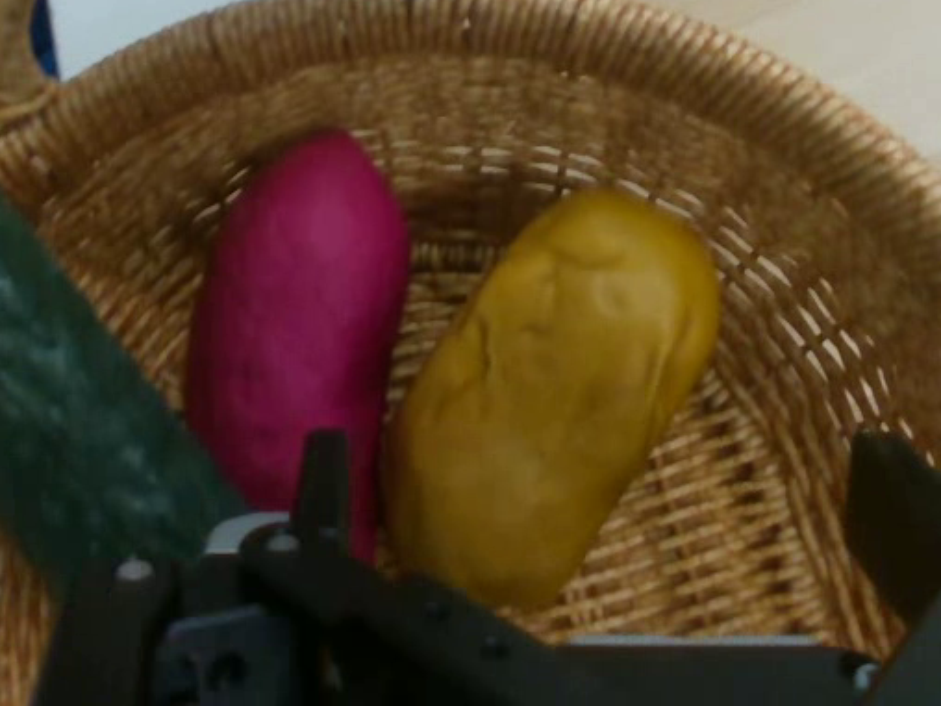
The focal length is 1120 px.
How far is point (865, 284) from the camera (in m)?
0.23
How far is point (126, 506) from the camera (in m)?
0.21
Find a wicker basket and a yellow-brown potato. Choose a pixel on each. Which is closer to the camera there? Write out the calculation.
Wicker basket: at (501, 93), depth ≈ 24.3 cm
Yellow-brown potato: at (541, 404), depth ≈ 21.7 cm
Compare the depths: 21.7 < 24.3
Answer: yellow-brown potato
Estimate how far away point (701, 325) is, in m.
0.22
